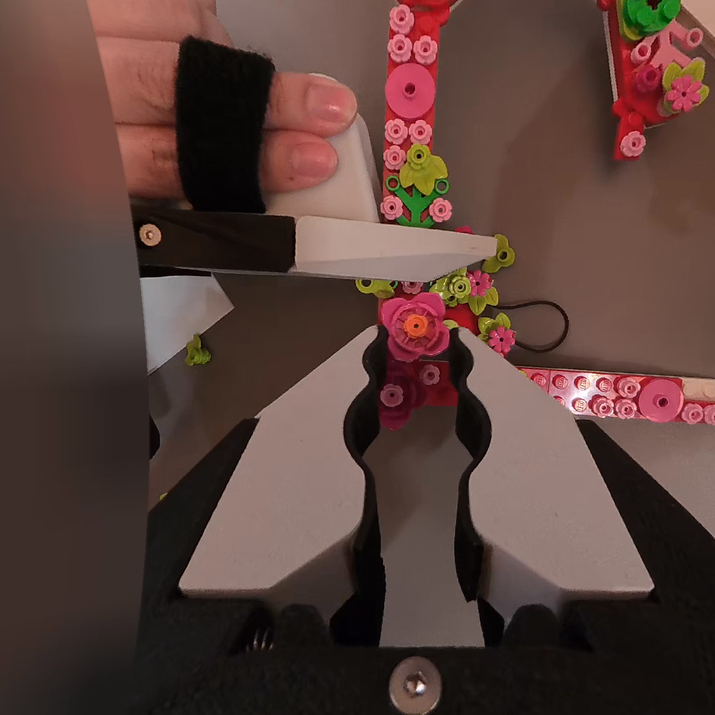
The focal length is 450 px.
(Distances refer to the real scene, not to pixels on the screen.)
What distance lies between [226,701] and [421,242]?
0.119 m

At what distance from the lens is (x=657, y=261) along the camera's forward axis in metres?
0.157

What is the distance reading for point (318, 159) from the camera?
13.6cm

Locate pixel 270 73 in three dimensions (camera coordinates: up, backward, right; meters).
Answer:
(0.076, -0.129, -0.022)

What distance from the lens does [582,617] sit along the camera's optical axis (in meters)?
0.056

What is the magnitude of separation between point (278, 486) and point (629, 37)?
0.537 ft

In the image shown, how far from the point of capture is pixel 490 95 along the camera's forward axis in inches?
6.85

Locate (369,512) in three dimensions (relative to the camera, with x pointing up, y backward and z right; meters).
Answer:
(-0.026, -0.075, 0.003)

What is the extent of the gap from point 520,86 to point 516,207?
0.045 meters

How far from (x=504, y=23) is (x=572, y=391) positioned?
14.2 cm

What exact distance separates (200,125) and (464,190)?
0.327 feet

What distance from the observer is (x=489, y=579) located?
0.068 meters

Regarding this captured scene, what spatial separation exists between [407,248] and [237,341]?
4.59 inches

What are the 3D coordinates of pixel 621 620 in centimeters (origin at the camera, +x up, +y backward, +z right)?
(-3.5, -5.4, 3.5)

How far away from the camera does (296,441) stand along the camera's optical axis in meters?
0.092

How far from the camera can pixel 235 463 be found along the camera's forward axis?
88 mm

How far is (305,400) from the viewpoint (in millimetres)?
103

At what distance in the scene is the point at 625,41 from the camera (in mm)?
135
